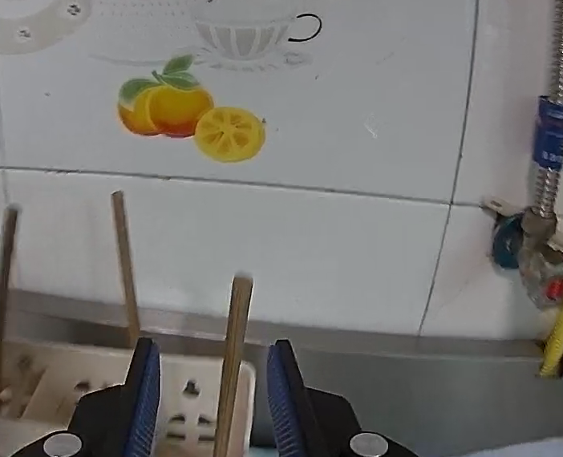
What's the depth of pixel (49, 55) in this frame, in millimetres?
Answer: about 299 millimetres
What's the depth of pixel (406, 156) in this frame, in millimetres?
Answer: about 319 millimetres
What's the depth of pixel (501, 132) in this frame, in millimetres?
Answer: about 308 millimetres
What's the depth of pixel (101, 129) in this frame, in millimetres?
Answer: about 320 millimetres
